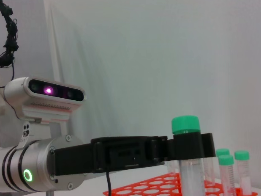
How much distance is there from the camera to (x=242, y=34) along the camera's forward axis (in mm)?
566

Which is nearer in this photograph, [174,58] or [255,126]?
[255,126]

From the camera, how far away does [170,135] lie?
31.03 inches

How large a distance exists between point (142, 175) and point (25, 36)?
141.1 cm

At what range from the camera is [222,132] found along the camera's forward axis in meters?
0.64

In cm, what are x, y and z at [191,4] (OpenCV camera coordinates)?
(15.8, -24.4, 67.1)

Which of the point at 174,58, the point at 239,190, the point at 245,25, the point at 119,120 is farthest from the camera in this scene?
the point at 119,120

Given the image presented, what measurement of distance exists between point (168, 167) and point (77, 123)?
909 millimetres

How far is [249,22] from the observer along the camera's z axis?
1.810 feet

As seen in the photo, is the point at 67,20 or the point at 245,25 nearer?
the point at 245,25

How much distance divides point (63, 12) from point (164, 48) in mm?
795

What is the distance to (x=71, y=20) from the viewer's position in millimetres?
1287

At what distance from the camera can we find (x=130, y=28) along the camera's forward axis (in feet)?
2.94

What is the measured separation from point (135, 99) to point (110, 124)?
0.22 m

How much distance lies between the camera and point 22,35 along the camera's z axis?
1759 mm

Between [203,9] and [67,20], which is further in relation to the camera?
[67,20]

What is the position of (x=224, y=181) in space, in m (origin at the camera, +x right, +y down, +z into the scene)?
(0.142, 0.126, 0.390)

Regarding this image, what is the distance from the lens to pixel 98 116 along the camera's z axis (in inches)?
45.98

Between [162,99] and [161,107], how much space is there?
0.03 meters

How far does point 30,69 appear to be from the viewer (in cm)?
176.4

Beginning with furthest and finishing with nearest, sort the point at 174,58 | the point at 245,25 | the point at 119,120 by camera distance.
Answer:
the point at 119,120 > the point at 174,58 > the point at 245,25

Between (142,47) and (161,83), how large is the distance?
0.15m

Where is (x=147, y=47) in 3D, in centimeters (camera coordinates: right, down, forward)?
(5.6, -16.5, 83.0)
